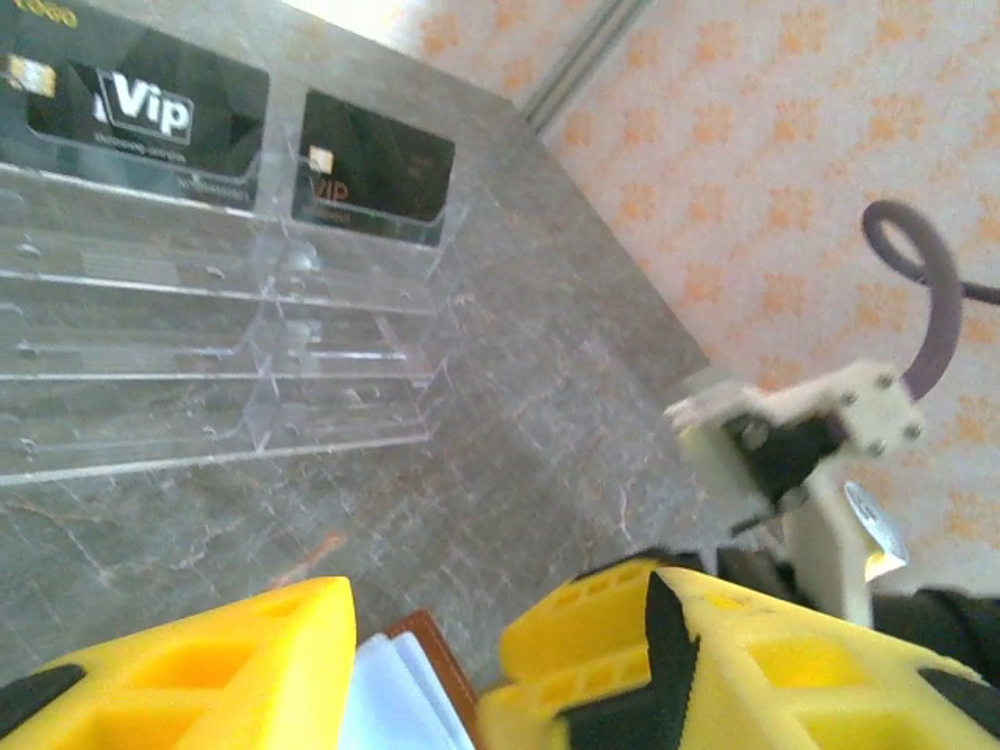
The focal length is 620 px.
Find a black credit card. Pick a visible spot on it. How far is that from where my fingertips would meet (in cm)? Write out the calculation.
Where the fingertips would meet: pixel (500, 604), depth ≈ 9.4 cm
Black credit card: pixel (372, 172), depth ≈ 28.3 cm
Ahead = object depth - fingertip depth = 28.3 - 9.4 = 18.9 cm
Right of the fingertips ≈ -5.6 cm
Down from the fingertips ≈ -12.9 cm
Straight-line distance = sqrt(ahead^2 + right^2 + down^2) = sqrt(18.9^2 + (-5.6)^2 + (-12.9)^2) = 23.6 cm
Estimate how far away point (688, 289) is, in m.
0.752
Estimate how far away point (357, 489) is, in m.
0.284
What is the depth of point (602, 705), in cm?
15.3
